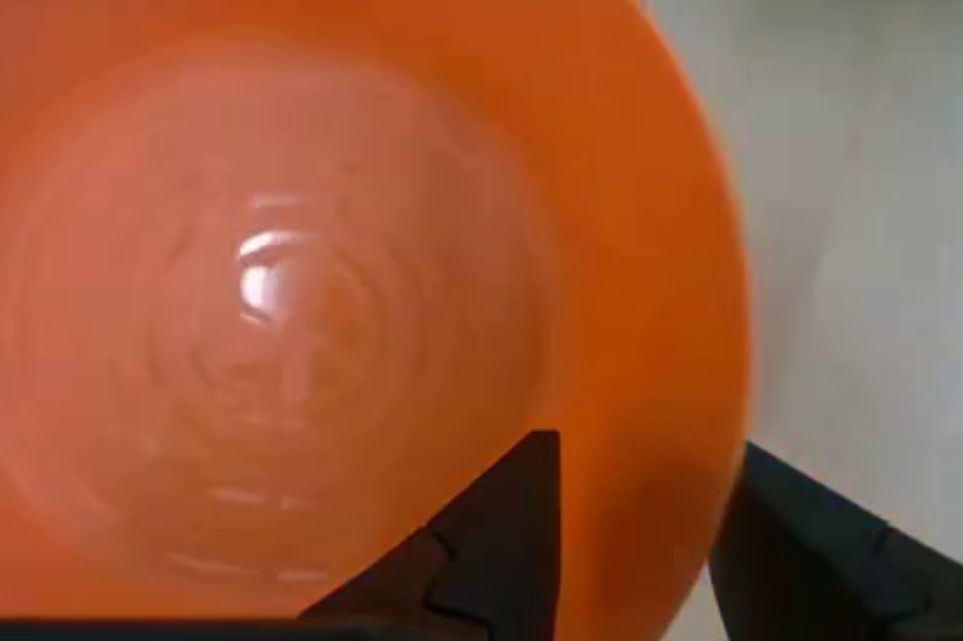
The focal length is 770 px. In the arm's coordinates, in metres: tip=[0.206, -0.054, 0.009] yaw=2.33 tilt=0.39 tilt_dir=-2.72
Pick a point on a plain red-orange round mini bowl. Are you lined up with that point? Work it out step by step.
Plain red-orange round mini bowl: at (269, 199)
Where the gripper would land: (636, 470)
Gap right in the picture ~ -0.054 m
Gap up in the picture ~ 0.040 m
Picture right, in the arm's axes = (cos(yaw), sin(yaw)) = (cos(2.33), sin(2.33)) = (-0.688, 0.725)
Picture up, in the arm's axes = (-sin(yaw), cos(yaw)) = (-0.725, -0.688)
Move = gap right * picture right + gap up * picture up = -0.054 * (-0.688, 0.725) + 0.040 * (-0.725, -0.688) = (0.008, -0.067) m
New position = tip + move = (0.206, -0.054) + (0.008, -0.067) = (0.214, -0.121) m
Distance to move = sqrt(0.008**2 + (-0.067)**2) = 0.067 m
Lined up (within 0.02 m)? 0.067 >= 0.02, so no
